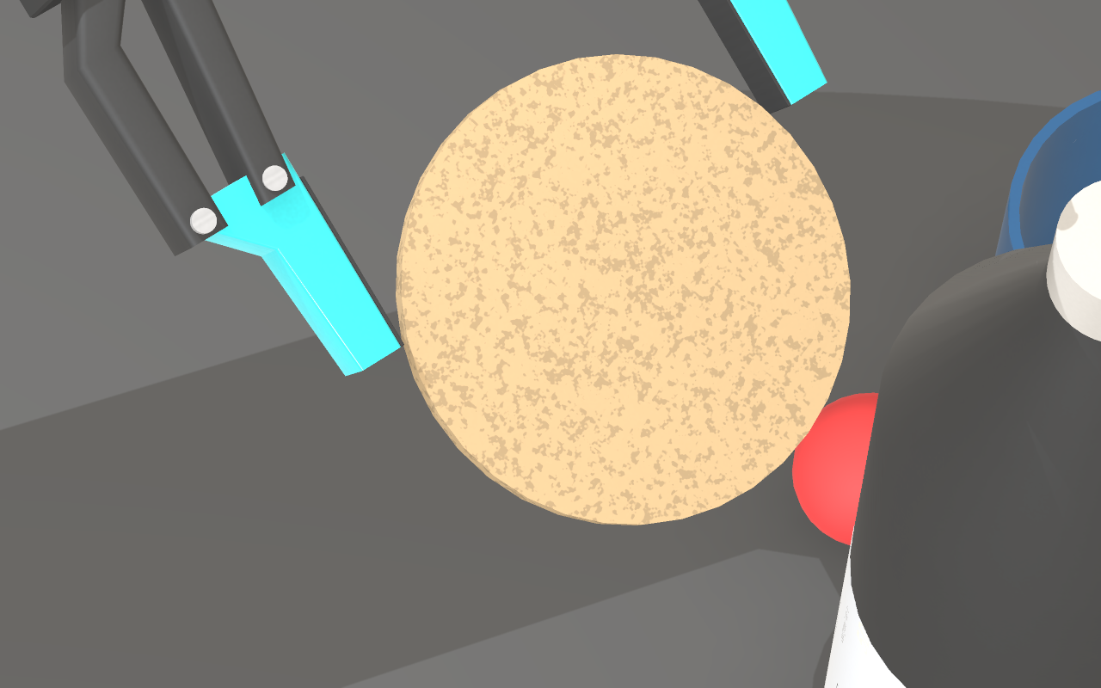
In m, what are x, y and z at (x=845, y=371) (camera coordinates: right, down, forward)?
(0.084, 0.008, 1.128)

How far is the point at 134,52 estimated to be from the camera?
3.857ft

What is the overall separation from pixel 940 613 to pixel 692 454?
159mm

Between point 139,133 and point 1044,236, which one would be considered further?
point 1044,236

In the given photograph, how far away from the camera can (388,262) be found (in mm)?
1143

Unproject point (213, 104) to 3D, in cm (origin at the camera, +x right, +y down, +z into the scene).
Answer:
(-6.0, -4.2, 70.1)

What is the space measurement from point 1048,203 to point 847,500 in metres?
0.102

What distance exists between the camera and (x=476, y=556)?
1099 millimetres

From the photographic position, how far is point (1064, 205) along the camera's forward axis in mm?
1103

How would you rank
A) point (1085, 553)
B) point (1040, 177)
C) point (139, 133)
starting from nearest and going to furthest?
point (139, 133), point (1085, 553), point (1040, 177)

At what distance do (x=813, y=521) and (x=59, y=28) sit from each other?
0.276 metres

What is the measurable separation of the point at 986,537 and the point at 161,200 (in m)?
0.223

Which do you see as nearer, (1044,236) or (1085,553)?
(1085,553)

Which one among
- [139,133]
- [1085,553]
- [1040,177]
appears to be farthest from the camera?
[1040,177]

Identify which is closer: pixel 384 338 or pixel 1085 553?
pixel 384 338

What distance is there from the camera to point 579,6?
46.65 inches

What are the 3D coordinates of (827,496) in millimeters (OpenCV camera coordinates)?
(75, 41, 1074)

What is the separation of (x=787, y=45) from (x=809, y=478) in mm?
355

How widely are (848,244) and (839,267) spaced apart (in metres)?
0.410

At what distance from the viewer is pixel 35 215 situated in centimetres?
114.9

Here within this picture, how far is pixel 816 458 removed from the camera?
1075 mm

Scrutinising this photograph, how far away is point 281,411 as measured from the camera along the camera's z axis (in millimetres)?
1120

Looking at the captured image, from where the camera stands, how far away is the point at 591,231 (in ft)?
2.380
